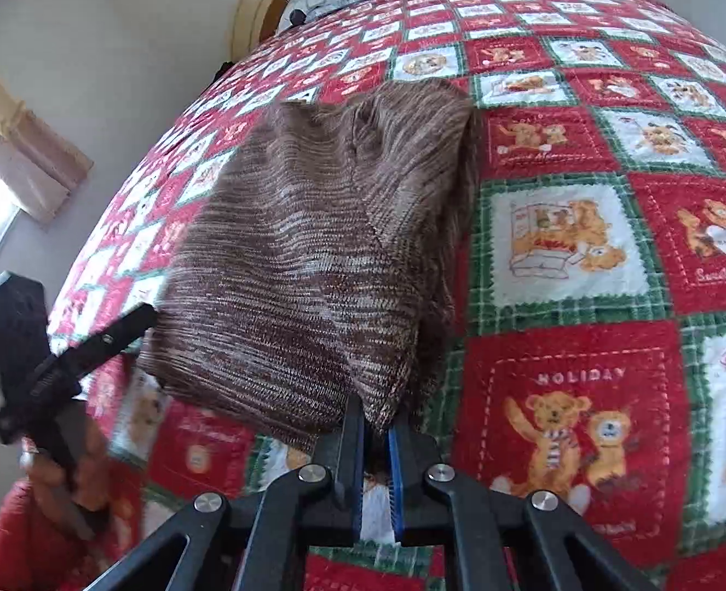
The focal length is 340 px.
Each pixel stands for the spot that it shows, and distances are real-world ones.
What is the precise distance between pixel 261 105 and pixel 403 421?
0.51m

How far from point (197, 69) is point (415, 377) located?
2292 mm

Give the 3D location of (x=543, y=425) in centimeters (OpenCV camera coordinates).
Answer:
(6.1, 4.3, 9.5)

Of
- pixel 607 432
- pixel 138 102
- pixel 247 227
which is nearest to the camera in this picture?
pixel 607 432

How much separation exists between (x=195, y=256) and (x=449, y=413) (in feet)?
0.49

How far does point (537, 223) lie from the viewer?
5.63 inches

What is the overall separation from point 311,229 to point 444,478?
11.6 centimetres

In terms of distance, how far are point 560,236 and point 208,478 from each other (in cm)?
21.3

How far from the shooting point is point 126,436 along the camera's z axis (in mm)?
190

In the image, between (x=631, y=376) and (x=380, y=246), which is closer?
(x=631, y=376)

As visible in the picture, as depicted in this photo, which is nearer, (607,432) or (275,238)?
(607,432)

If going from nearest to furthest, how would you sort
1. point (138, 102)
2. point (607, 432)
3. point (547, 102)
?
point (607, 432)
point (547, 102)
point (138, 102)

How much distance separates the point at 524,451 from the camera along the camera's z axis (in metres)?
0.09

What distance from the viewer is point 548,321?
0.378ft

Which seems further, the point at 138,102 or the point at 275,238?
the point at 138,102

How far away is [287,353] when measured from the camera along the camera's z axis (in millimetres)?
130

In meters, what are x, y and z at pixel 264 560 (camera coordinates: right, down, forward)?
(-0.018, 0.046, 0.044)

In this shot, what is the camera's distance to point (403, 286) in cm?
12.1

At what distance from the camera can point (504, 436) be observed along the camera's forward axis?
0.326 feet

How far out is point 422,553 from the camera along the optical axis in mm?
90

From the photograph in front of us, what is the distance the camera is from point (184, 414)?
0.17 m

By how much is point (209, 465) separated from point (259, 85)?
29.29 inches

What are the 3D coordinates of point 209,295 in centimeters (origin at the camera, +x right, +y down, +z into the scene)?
(-7.4, -0.1, 15.1)
